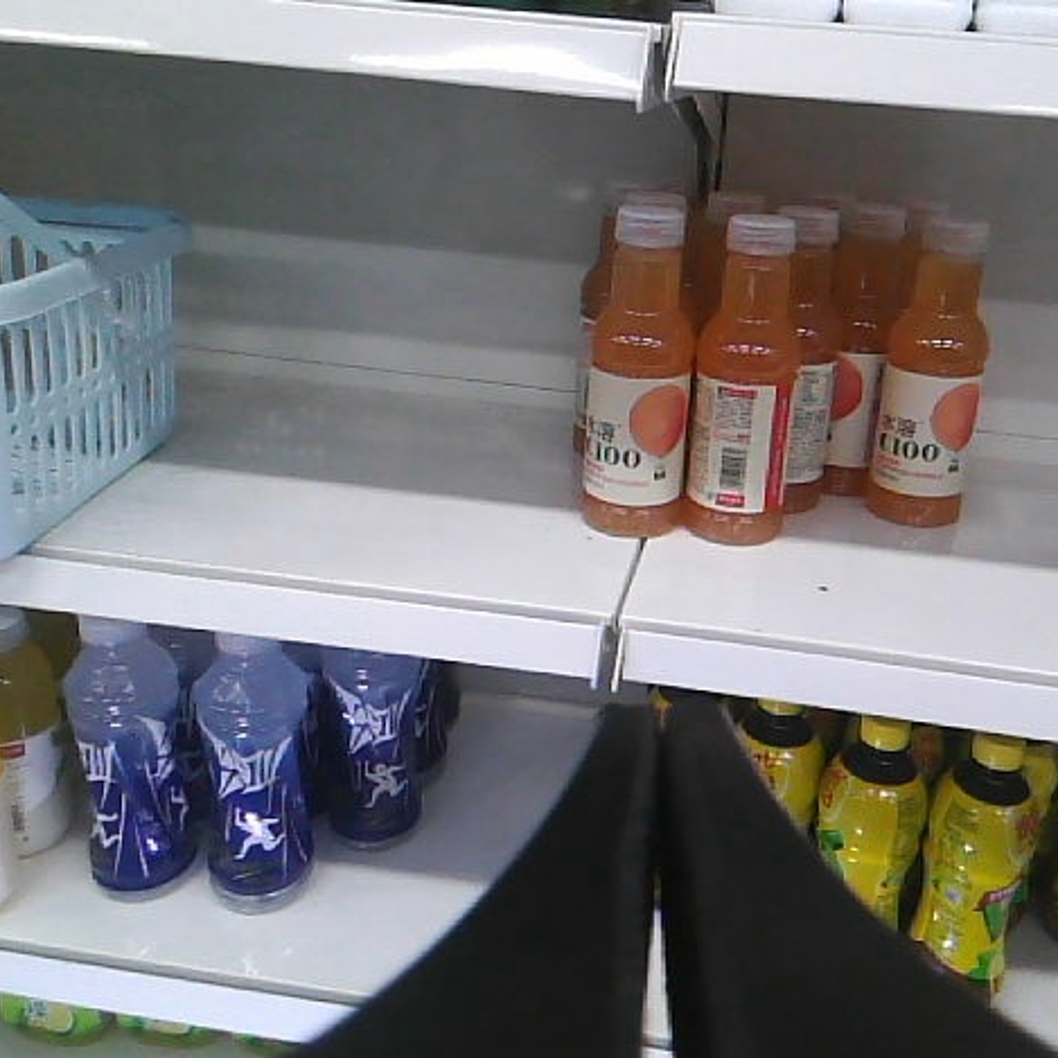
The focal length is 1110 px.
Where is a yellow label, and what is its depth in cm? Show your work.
Pixel: (869, 824)
Opposite edges: (816, 831), (915, 855)
Span in pixels = sqrt((915 - 816)^2 + (855 - 831)^2) = 102 px
Actual span: about 6.3 cm
Distance = focal length * actual span / span in pixels = 1110 * 6.3 / 102 = 68.6 cm
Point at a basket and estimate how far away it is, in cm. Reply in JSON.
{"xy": [57, 344], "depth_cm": 61.3}
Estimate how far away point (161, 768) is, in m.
0.77
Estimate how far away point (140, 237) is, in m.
0.67
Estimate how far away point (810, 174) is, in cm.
83.5
